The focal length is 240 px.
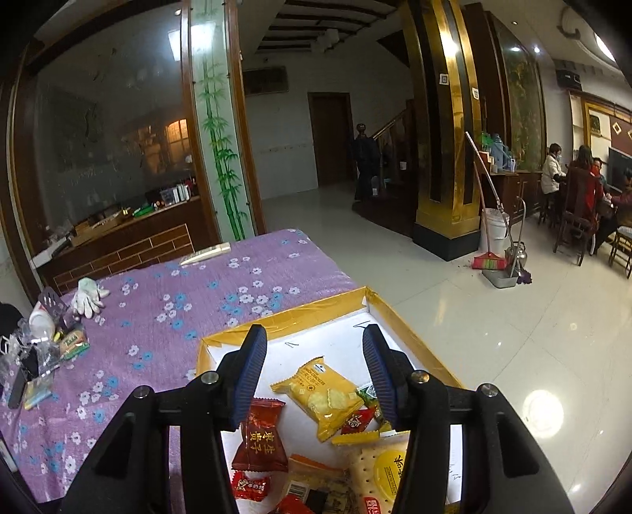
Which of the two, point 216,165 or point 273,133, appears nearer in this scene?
point 216,165

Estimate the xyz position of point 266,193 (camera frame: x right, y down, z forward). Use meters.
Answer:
(-0.909, -1.345, 4.319)

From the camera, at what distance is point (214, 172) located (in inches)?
45.18

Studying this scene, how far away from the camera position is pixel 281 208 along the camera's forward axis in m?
3.815

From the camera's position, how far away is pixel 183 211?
1030mm

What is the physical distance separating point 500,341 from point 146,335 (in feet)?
5.212

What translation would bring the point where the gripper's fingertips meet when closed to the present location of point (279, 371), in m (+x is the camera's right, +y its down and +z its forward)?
(-0.043, 0.086, 0.133)

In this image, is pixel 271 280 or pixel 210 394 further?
pixel 271 280

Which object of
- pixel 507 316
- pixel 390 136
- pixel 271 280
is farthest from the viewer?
pixel 390 136

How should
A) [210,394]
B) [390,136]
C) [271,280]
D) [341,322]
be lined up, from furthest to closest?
[390,136], [271,280], [341,322], [210,394]

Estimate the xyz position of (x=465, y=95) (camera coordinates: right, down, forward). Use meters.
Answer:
(1.150, -1.308, 1.250)

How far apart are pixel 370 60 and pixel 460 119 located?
13.223 feet

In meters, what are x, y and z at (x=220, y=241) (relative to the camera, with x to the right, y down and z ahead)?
(-0.497, -0.129, 1.199)

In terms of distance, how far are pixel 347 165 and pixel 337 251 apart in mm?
3130

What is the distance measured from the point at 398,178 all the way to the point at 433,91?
65.93 inches

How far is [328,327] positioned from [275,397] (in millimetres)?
117

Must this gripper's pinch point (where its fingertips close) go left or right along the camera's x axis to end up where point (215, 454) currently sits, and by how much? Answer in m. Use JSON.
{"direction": "left", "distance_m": 0.025}

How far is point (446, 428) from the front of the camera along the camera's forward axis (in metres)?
0.047

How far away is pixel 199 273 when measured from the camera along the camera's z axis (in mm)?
507

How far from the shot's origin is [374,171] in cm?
289.1

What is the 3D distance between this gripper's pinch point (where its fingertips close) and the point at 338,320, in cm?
19.6

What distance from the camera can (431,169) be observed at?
1731 mm

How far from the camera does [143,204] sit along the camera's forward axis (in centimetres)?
103.3

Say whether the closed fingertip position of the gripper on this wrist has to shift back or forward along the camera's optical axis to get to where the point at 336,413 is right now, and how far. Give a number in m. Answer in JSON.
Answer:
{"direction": "forward", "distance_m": 0.059}

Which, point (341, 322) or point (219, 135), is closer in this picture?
point (341, 322)

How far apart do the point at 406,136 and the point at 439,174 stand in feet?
5.326

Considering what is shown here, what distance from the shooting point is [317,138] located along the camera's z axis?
427.9 centimetres
